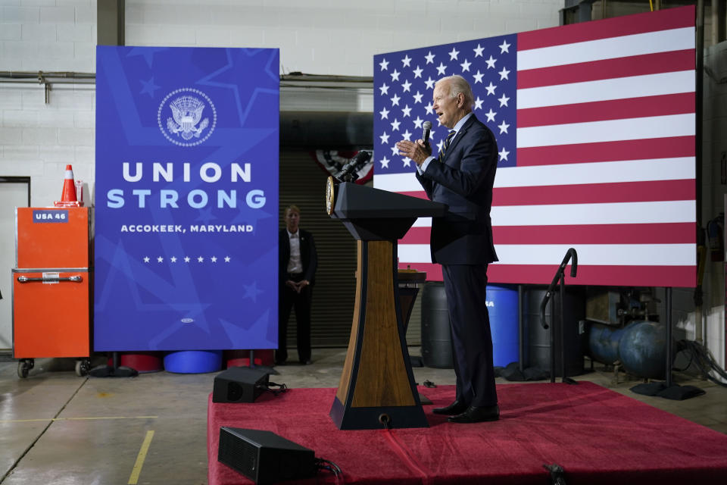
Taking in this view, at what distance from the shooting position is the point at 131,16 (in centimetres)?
782

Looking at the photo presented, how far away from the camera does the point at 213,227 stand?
6.54m

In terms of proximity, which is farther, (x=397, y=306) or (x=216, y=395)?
(x=216, y=395)

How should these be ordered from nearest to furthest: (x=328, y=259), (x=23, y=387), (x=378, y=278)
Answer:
(x=378, y=278) → (x=23, y=387) → (x=328, y=259)

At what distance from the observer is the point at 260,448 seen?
96.3 inches

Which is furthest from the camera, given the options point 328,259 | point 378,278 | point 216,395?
point 328,259

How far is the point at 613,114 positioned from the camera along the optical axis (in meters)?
5.86

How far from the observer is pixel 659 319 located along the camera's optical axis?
23.5 feet

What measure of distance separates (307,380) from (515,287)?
210 centimetres

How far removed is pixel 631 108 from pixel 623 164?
0.45 meters

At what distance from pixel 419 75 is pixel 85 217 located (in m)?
3.32

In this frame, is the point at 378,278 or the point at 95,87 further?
the point at 95,87

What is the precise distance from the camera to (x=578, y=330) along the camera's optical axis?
6598mm

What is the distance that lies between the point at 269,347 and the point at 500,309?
2.14 m

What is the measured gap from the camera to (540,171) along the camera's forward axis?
6.21 metres

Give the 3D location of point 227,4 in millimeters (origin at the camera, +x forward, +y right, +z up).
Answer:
(7953, -1482, 2588)

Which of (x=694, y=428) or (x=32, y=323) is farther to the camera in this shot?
(x=32, y=323)

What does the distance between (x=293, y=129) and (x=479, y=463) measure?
5.53 metres

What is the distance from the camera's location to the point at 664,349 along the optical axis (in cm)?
590

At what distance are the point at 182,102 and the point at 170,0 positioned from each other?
6.37 ft

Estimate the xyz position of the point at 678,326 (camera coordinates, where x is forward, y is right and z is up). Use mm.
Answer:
(6797, 2938, -787)

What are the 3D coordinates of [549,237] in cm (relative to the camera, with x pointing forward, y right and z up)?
(619, 158, 4)

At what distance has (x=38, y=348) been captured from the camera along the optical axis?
21.1ft
